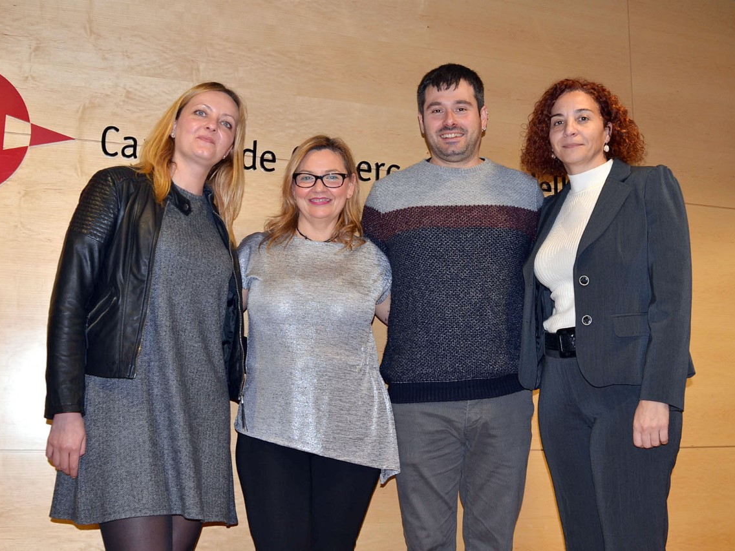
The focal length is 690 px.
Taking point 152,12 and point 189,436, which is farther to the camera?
point 152,12

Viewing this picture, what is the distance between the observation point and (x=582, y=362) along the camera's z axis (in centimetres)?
203

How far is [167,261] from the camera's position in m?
2.00

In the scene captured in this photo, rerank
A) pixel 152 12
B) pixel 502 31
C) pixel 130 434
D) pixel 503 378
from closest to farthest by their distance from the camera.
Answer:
pixel 130 434 → pixel 503 378 → pixel 152 12 → pixel 502 31

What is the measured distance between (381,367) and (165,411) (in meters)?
0.80

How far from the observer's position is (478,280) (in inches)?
92.1

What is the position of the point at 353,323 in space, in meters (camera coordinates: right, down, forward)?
(-0.05, 0.15, 2.23)

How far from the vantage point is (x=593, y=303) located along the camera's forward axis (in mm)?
2045

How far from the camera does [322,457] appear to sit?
7.00 ft

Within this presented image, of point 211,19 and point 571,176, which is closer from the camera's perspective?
point 571,176

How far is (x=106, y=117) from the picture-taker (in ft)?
9.03

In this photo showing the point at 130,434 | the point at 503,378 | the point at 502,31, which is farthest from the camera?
the point at 502,31

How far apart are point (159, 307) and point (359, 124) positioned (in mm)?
1490

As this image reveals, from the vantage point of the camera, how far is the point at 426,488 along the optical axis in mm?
2300

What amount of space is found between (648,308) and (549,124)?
0.83 metres

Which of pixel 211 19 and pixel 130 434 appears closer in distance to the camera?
pixel 130 434

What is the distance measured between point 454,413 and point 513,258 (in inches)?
22.8

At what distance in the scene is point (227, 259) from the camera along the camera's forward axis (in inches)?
86.9

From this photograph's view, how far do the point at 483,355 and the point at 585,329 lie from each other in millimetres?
374

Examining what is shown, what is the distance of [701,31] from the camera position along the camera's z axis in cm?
374

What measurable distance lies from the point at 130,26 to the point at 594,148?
1.89 meters

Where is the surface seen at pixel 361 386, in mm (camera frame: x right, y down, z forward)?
(-18, 354, 2192)

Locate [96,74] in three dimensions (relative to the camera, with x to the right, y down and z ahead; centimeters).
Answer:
(-108, -80, 276)
